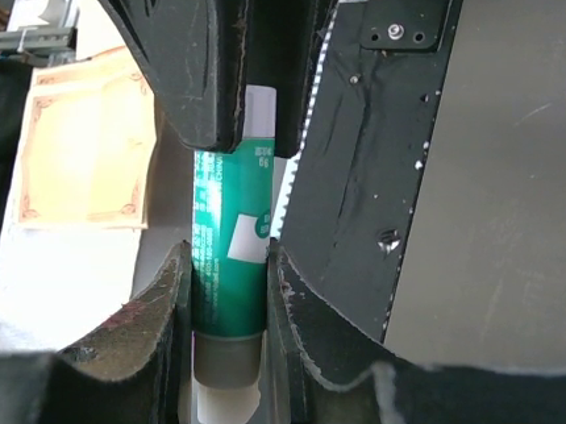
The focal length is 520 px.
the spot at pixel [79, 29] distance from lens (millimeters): 664
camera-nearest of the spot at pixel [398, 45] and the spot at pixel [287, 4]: spot at pixel [287, 4]
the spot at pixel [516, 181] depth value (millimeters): 388
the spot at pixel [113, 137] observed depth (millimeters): 589
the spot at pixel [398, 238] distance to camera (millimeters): 428
